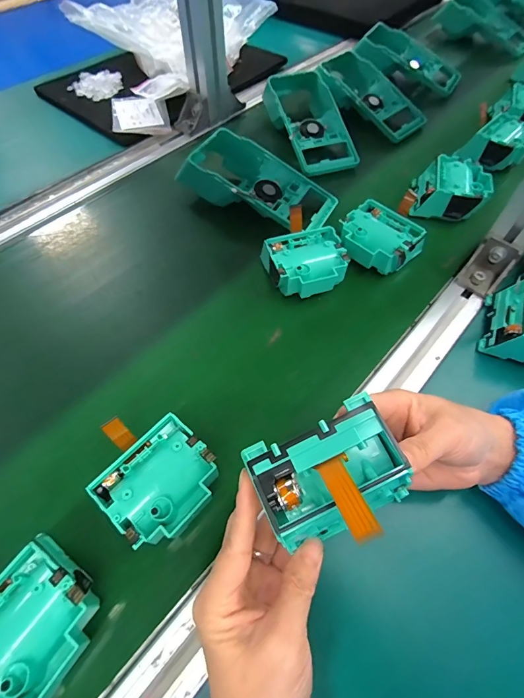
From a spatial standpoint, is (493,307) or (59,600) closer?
(59,600)

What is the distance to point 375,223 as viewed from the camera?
0.39 meters

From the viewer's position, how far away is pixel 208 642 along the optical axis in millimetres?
181

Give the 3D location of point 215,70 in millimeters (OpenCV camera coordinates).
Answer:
(-64, -381, 501)

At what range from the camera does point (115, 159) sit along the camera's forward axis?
0.50 m

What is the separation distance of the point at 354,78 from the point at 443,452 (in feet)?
2.16

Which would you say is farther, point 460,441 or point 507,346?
point 507,346

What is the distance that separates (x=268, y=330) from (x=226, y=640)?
24.0 cm

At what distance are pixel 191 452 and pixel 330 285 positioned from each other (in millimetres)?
212

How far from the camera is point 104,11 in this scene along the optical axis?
1.897 ft

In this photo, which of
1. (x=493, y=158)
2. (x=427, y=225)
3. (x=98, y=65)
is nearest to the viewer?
(x=427, y=225)

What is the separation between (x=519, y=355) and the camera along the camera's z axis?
320 mm

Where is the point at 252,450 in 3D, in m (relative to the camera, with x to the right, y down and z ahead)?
(-0.005, 0.051, 0.184)

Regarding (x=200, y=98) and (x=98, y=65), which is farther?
(x=98, y=65)

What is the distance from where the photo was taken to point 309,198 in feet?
1.49

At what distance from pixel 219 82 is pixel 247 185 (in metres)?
0.18

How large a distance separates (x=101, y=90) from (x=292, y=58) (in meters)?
0.41

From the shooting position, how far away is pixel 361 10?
0.92 meters

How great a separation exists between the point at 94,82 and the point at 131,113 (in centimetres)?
11.4

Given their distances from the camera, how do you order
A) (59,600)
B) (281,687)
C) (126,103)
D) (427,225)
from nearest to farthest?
(281,687), (59,600), (427,225), (126,103)

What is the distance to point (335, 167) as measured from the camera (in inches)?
19.59

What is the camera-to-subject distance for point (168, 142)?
53.3 centimetres

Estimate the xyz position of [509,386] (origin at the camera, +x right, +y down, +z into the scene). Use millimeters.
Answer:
(228, 35, 337)
